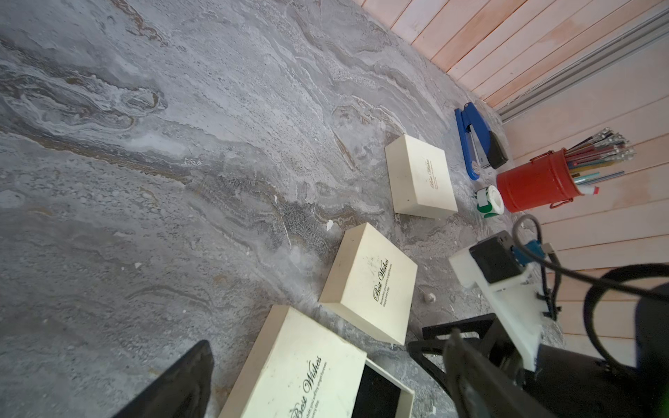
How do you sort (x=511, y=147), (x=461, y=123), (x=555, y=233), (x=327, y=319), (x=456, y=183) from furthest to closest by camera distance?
(x=511, y=147) > (x=555, y=233) > (x=461, y=123) > (x=456, y=183) > (x=327, y=319)

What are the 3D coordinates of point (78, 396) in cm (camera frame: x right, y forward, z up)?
(-13.4, 12.5, -9.2)

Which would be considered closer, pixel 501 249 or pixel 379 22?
pixel 501 249

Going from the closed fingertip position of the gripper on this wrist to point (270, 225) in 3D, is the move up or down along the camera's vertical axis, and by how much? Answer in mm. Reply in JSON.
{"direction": "up", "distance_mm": 41}

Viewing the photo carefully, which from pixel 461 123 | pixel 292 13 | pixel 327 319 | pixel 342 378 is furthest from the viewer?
pixel 461 123

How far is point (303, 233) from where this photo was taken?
22.5cm

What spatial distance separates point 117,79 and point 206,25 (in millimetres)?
102

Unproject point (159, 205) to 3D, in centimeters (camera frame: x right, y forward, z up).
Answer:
(-12.1, 16.8, 0.5)

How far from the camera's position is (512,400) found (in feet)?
0.202

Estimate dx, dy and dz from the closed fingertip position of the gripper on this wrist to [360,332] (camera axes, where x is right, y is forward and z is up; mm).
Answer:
(32, 135, -59)

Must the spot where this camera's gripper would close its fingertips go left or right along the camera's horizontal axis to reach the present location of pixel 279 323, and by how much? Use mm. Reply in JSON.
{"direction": "left", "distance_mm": 33}

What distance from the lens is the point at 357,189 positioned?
27.8 centimetres

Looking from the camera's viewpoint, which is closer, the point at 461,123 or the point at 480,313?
the point at 480,313

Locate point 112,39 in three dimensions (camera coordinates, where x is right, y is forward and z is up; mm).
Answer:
(-166, 180, 126)

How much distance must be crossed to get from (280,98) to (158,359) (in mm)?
235

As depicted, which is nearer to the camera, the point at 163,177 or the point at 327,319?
the point at 163,177

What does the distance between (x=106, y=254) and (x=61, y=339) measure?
45 mm

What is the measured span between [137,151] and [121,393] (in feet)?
0.476

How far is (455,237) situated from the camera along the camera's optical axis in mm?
367

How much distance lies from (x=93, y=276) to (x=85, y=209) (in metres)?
0.040

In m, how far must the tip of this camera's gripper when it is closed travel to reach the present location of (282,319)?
0.076

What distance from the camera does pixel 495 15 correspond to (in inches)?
18.36

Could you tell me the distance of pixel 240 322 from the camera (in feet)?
0.579

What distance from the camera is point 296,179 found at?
23.6 centimetres

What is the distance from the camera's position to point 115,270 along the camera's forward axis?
0.481 feet

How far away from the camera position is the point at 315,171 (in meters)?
0.252

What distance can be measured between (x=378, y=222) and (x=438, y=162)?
13.1cm
